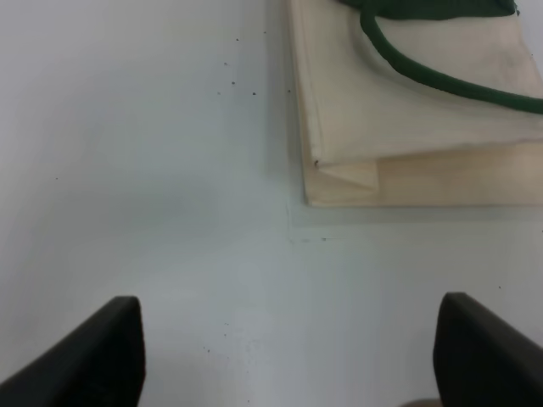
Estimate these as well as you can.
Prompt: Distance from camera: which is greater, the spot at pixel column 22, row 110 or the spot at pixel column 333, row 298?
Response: The farther one is the spot at pixel column 22, row 110.

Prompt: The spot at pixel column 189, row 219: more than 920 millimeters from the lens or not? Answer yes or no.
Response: no

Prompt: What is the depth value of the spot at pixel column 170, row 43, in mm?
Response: Its depth is about 465 millimeters.

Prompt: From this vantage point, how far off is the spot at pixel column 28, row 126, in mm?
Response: 410 millimeters, roughly.

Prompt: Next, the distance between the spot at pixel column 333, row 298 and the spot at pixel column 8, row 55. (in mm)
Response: 345 millimeters or so.

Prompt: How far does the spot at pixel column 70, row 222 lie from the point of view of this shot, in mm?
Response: That's 368 millimeters.

